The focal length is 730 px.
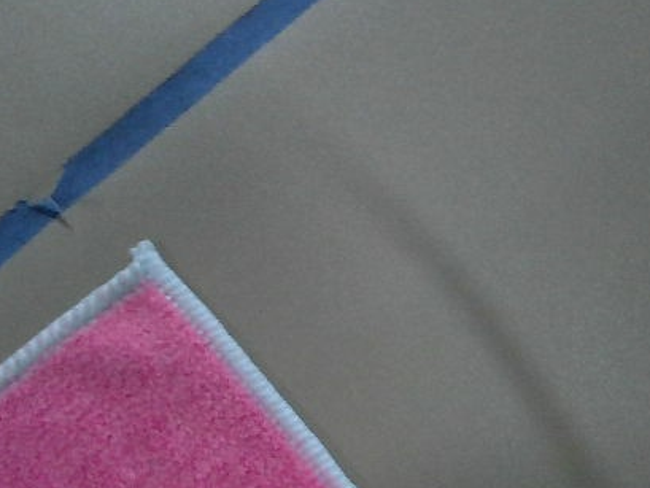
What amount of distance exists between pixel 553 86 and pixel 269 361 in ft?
0.342

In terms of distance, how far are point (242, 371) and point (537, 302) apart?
0.080m

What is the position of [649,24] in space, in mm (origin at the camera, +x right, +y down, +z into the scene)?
(85, -57, 202)

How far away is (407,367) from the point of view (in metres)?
0.196

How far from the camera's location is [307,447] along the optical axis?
0.629 ft

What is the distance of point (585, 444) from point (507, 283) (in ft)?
0.155

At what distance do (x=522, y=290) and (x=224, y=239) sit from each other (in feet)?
0.262

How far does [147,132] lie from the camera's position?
194 mm

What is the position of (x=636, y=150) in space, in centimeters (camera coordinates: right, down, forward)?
(8.2, -2.5, 20.1)

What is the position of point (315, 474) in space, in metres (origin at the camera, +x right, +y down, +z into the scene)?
(-0.003, 0.061, 0.191)

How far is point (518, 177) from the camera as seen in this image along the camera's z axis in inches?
7.84

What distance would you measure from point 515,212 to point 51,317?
12.7 cm

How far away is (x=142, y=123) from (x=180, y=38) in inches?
0.97

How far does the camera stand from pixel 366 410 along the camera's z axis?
196 millimetres

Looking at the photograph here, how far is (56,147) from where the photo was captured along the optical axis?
0.633 ft

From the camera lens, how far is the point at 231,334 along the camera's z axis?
194 mm

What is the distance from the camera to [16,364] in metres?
0.188

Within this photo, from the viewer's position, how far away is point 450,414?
19.7 centimetres
